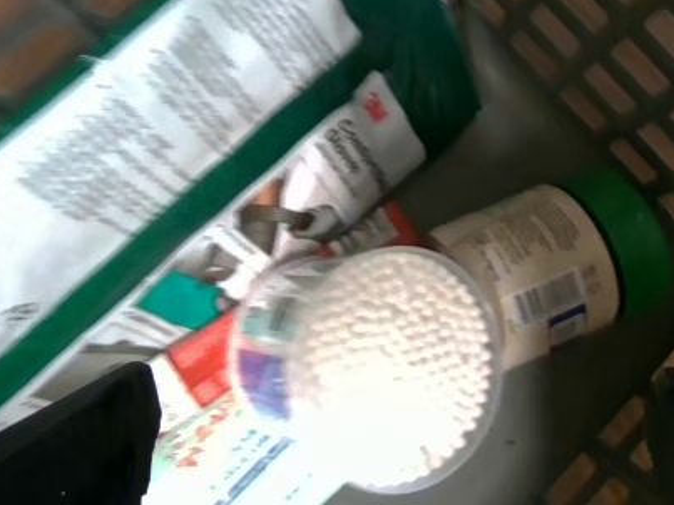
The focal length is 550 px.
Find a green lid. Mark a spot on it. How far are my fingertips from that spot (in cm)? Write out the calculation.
Where the fingertips would meet: pixel (390, 397), depth ≈ 9.5 cm
Green lid: pixel (617, 209), depth ≈ 22.1 cm
Forward = object depth − fingertip depth = 22.1 − 9.5 = 12.6 cm
Right of the fingertips ≈ 9.2 cm
Down from the fingertips ≈ -3.2 cm
Straight-line distance = √(forward² + right² + down²) = √(12.6² + 9.2² + (-3.2)²) = 15.9 cm
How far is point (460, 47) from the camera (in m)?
0.251
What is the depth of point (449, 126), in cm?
27.1
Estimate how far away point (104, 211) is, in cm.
18.0
